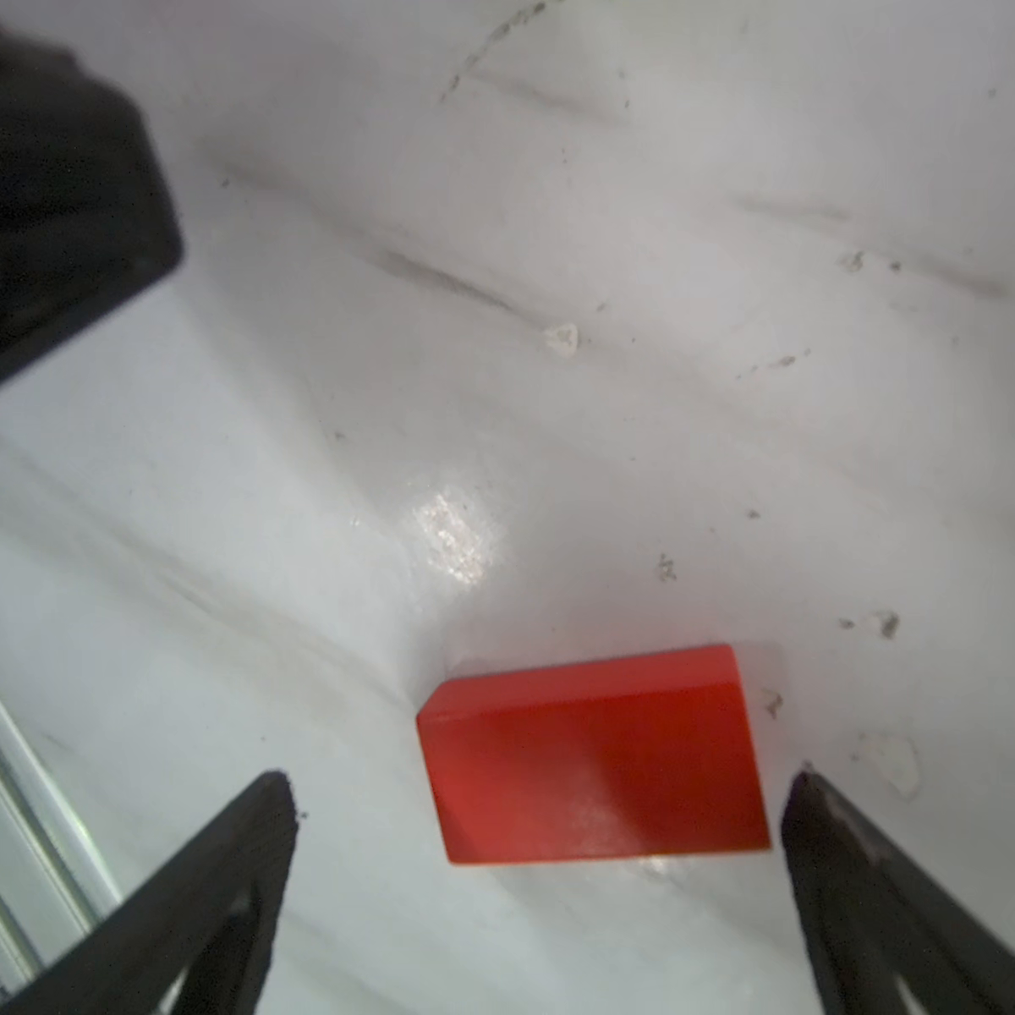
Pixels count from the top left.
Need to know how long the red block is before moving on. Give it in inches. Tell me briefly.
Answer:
2.3 inches end to end.
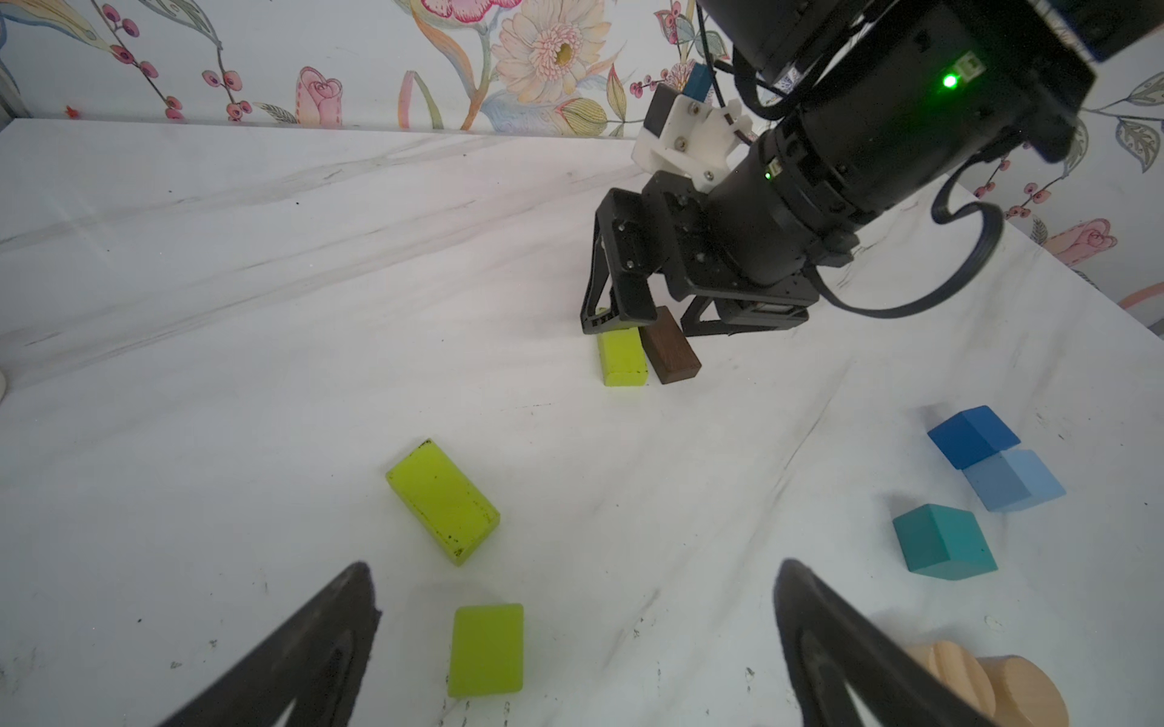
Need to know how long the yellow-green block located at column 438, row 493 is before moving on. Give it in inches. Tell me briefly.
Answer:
2.4 inches end to end.
